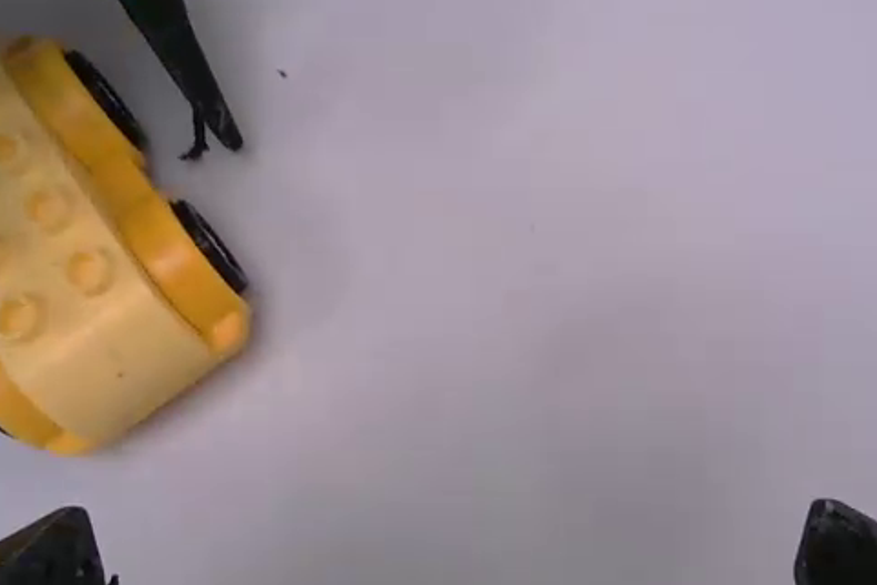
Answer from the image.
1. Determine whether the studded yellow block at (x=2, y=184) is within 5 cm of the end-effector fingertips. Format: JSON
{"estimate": false}
